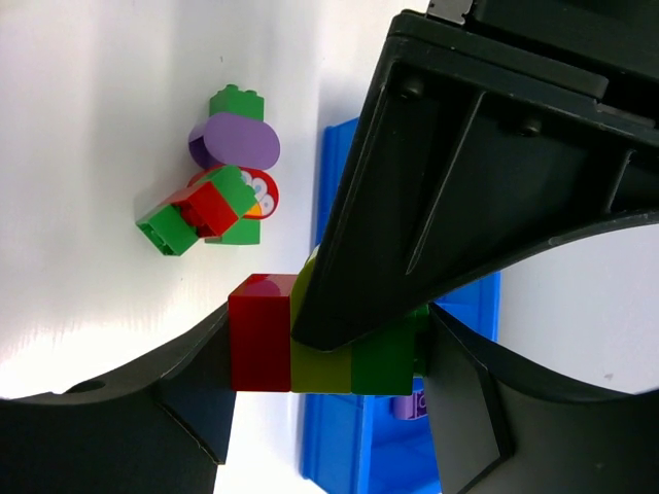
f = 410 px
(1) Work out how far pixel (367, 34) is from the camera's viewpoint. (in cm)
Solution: Around 43.0 centimetres.
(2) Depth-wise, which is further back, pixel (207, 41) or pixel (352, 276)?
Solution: Pixel (207, 41).
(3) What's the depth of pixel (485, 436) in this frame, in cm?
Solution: Around 8.0 centimetres.
